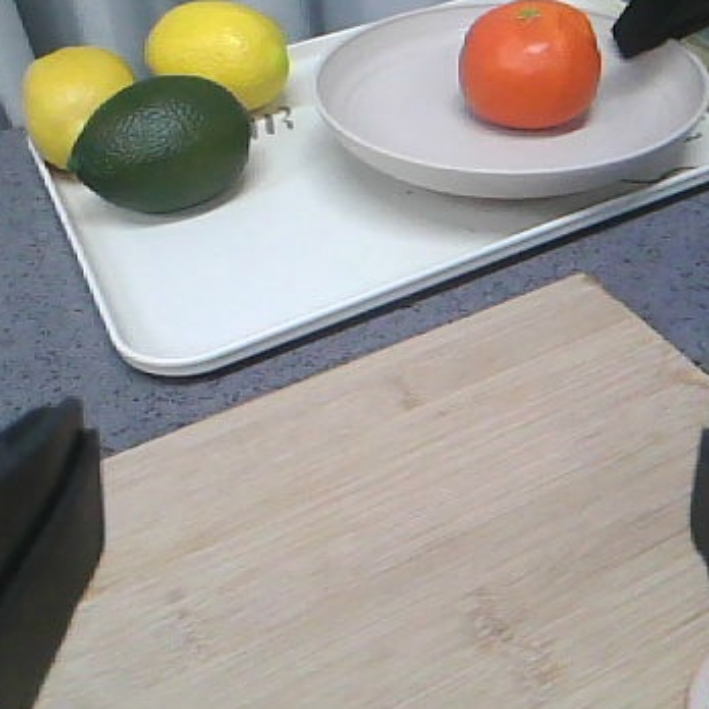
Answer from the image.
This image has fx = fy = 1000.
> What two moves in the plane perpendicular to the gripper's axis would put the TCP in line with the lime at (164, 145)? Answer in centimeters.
10.3 centimeters left and 5.4 centimeters down
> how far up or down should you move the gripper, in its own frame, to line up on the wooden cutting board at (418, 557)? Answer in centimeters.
12.7 centimeters down
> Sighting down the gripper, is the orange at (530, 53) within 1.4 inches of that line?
No
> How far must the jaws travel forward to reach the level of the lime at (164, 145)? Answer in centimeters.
36.0 centimeters
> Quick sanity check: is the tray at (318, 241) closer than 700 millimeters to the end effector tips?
Yes
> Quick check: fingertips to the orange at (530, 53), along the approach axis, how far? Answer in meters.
0.398 meters
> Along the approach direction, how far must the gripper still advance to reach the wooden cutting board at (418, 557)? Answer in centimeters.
15.5 centimeters
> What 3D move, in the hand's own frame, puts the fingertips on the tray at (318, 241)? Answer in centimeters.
3.1 centimeters left, 9.8 centimeters down and 34.9 centimeters forward
